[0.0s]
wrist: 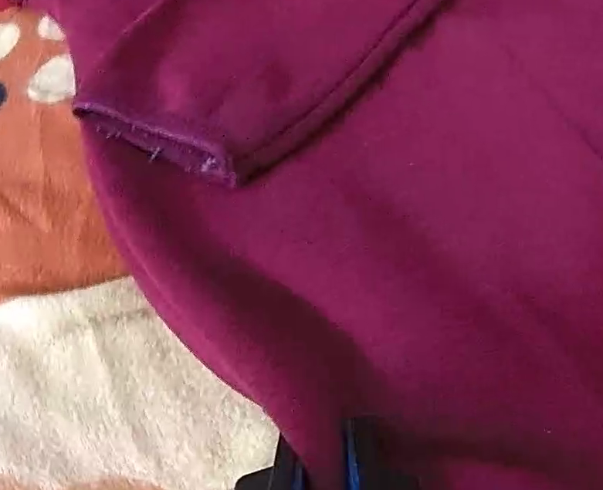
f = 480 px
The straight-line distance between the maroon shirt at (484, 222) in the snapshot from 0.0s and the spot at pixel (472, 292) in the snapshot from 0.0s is 2.7 centimeters.
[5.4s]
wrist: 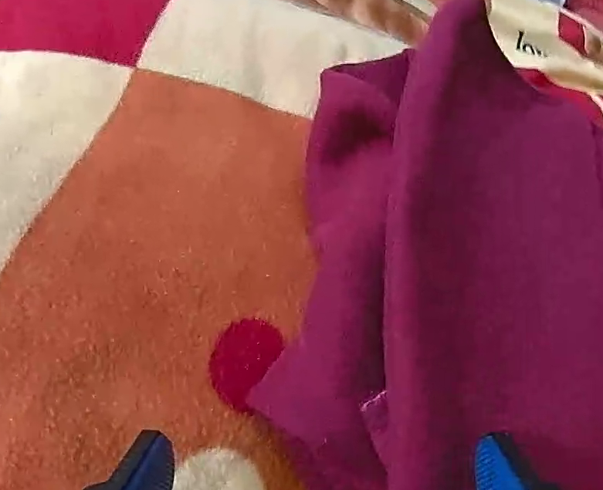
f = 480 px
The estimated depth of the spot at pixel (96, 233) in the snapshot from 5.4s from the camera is 15.7 centimeters.
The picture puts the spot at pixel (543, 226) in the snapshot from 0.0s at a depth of 14.4 centimeters.
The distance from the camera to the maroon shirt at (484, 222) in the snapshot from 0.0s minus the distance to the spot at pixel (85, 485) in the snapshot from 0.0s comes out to 3.1 centimeters.
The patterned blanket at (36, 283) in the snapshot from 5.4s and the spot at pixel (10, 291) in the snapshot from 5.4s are 0.9 centimeters apart.
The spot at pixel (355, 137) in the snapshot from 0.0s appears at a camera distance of 16.3 centimeters.
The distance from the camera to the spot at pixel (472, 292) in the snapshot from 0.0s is 13.3 centimeters.
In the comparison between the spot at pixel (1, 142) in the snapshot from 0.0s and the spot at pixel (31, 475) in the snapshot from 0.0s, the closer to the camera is the spot at pixel (31, 475) in the snapshot from 0.0s.
